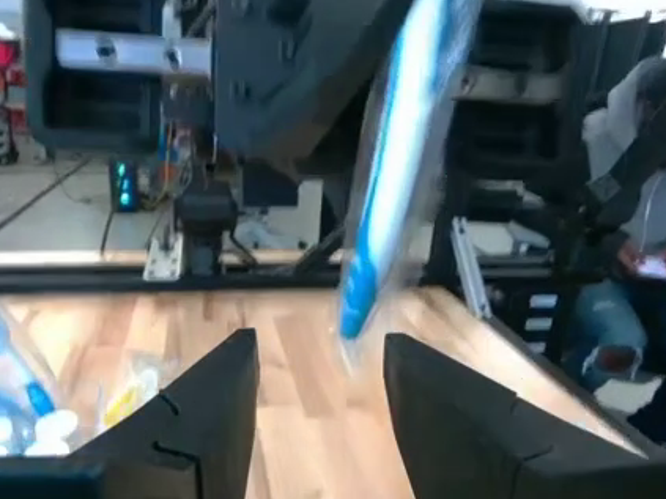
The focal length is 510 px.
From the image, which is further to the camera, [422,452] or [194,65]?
[194,65]

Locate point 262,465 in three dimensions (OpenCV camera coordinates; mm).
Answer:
(-59, 179, 412)

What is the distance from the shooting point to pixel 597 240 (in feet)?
2.878

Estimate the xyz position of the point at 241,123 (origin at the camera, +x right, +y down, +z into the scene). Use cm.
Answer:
(-2.9, -4.0, 16.0)

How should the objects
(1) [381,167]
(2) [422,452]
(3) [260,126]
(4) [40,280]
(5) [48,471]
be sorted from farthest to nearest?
1. (4) [40,280]
2. (3) [260,126]
3. (1) [381,167]
4. (2) [422,452]
5. (5) [48,471]

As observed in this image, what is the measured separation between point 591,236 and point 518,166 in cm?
75.2

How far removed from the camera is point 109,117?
164 mm

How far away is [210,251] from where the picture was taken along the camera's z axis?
0.710 m

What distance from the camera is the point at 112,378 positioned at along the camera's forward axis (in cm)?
49.2

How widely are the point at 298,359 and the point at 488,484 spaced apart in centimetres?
52.2

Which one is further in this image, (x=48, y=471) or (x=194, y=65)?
(x=194, y=65)

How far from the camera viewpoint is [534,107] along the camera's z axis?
20.2 centimetres

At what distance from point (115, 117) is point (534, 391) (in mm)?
514

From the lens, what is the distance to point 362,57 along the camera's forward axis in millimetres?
124

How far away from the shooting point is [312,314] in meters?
0.696

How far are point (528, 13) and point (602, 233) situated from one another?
0.773 metres

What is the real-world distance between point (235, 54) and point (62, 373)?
458 mm

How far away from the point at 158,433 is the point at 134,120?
0.133m

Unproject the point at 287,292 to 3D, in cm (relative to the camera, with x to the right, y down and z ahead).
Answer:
(-7.1, 6.4, 76.3)

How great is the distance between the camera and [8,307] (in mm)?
615

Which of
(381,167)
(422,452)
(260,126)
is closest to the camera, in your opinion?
(422,452)

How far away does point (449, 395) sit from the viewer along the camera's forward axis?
0.254 ft

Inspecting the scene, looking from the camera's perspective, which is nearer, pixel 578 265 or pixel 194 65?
pixel 194 65
